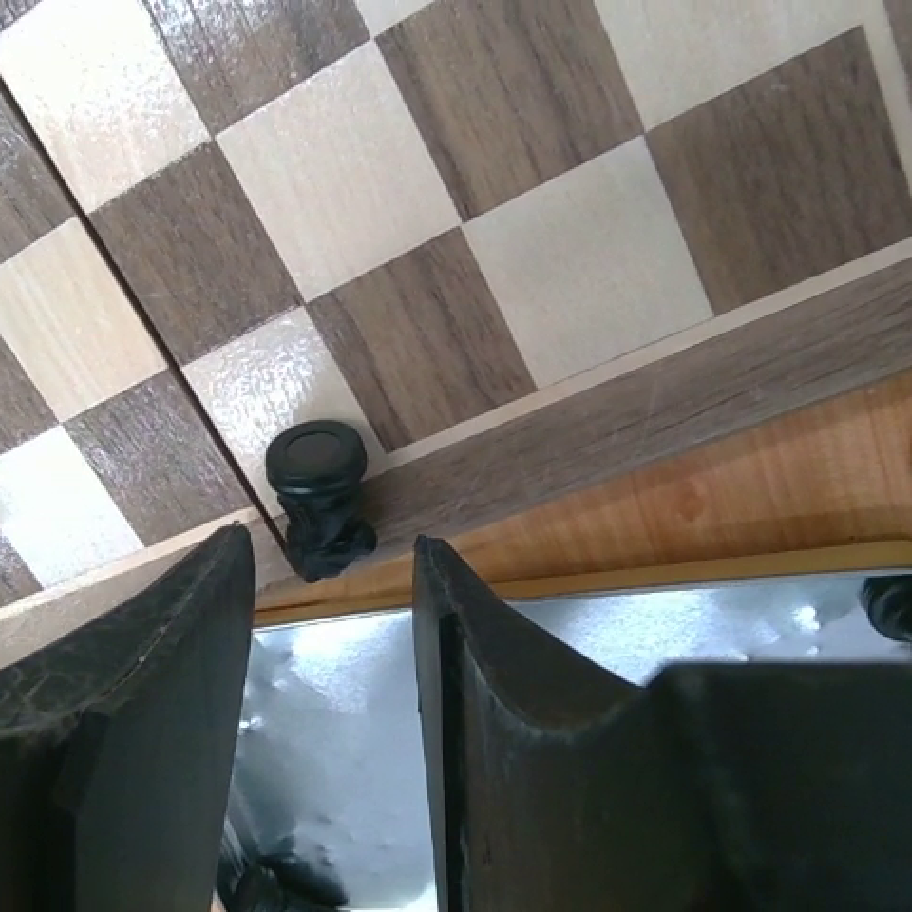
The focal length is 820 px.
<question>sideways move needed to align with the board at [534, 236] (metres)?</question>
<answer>Right: 0.033 metres</answer>
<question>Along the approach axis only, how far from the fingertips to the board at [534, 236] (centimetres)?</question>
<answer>2.7 centimetres</answer>
